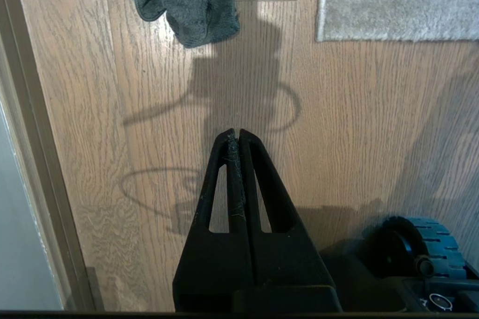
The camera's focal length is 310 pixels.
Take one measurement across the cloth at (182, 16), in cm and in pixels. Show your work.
Real span ≈ 12.9 cm
Edge pixels: (139, 16), (238, 16)
Span in the image = 238 - 139 = 99 px
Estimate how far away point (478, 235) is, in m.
0.55
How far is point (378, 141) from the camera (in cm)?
48.3
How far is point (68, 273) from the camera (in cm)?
53.8
